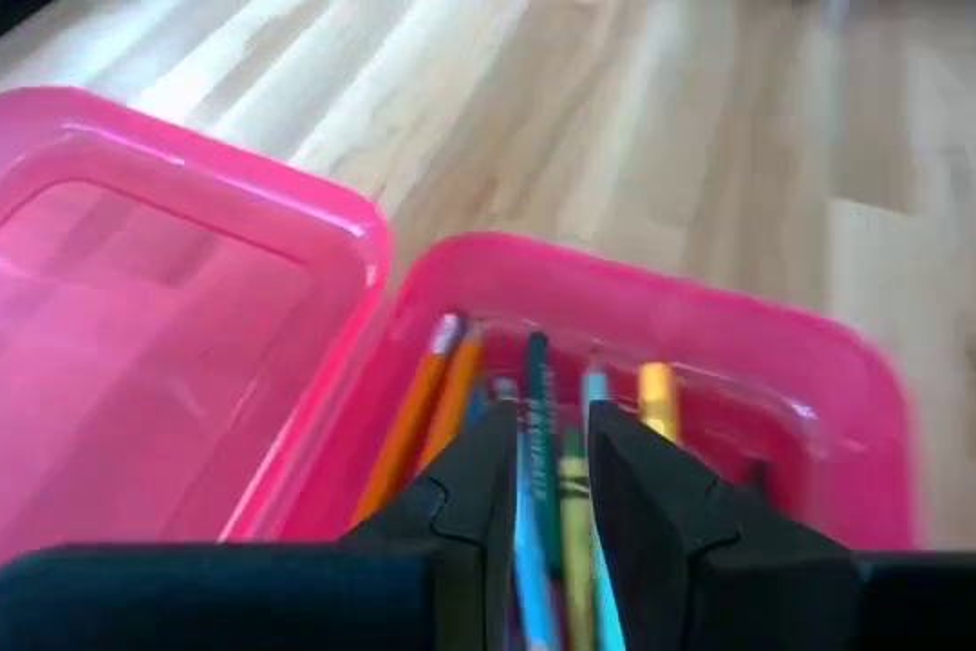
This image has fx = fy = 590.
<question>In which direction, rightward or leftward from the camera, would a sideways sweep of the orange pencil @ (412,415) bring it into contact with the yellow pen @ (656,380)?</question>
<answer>rightward</answer>
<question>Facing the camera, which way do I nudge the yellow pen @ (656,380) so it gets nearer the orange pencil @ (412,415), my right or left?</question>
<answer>right</answer>
